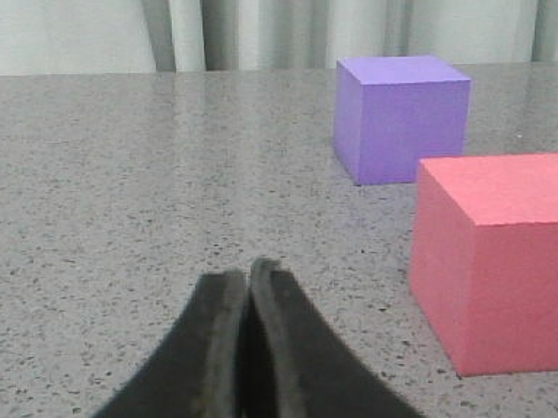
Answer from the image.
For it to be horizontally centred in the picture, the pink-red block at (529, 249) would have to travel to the left.
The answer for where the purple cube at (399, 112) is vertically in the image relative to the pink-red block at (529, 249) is up.
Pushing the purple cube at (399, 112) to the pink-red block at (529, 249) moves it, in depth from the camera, closer
